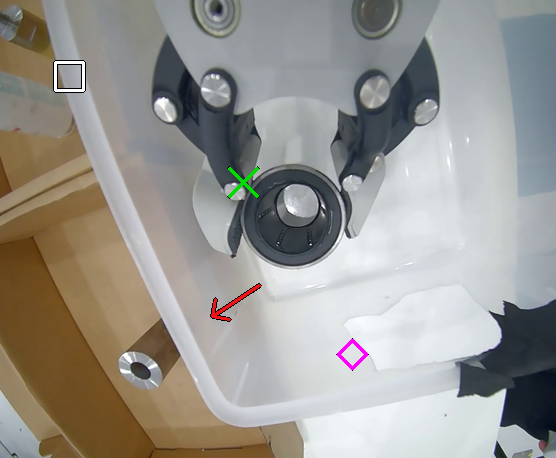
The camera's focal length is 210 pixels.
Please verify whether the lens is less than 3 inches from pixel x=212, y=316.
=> no
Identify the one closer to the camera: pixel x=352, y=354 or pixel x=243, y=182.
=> pixel x=243, y=182
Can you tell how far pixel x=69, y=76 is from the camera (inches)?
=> 2.9 inches
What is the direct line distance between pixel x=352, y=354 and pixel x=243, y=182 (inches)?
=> 4.1 inches
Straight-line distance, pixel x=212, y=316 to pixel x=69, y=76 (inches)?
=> 4.6 inches
